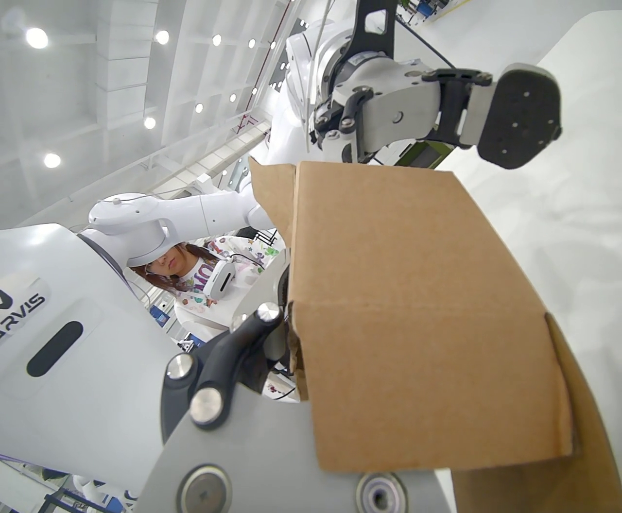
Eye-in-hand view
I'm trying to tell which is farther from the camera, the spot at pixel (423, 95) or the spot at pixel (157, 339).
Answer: That's the spot at pixel (157, 339).
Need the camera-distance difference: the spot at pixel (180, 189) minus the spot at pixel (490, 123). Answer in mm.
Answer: Depth difference is 5303 millimetres.
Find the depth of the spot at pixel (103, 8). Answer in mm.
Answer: Depth: 2790 millimetres.
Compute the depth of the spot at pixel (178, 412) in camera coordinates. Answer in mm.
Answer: Depth: 61 millimetres.
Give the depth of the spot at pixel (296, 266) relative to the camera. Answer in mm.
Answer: About 76 millimetres from the camera.
